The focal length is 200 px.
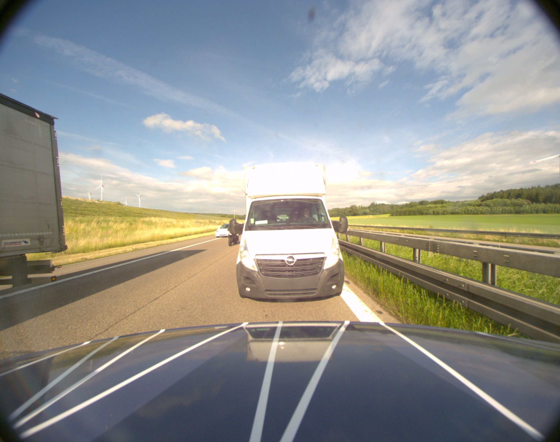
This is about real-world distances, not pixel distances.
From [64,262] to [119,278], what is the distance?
21.8 feet

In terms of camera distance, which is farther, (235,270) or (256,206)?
(256,206)

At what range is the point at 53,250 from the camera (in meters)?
4.21

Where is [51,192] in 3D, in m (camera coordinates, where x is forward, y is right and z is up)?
(4.27, -4.97, 0.67)

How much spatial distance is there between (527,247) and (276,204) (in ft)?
56.2

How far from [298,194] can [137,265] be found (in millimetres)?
7704

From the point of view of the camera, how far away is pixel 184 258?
9.44 meters

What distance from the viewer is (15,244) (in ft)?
11.9

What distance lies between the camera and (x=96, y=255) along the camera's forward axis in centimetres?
1171

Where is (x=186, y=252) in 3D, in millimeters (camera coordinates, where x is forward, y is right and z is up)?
(11249, -5437, -1700)

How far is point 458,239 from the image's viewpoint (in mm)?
17089

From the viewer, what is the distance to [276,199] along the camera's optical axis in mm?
4561

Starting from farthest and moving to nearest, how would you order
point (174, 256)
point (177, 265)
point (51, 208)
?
point (174, 256) → point (177, 265) → point (51, 208)

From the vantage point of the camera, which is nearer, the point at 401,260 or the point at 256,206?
the point at 256,206

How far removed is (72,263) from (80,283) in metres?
4.82

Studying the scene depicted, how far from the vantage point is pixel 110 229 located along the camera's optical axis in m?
24.2

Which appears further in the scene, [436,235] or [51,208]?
[436,235]

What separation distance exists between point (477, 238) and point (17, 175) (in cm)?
2445

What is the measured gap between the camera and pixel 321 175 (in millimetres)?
5625

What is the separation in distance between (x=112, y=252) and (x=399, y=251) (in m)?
15.8

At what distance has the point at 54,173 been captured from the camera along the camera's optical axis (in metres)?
4.32

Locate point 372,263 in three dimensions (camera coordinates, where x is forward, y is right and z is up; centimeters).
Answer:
(487, 226, -100)

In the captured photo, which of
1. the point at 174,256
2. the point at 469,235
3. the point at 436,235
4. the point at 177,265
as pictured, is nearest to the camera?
the point at 177,265
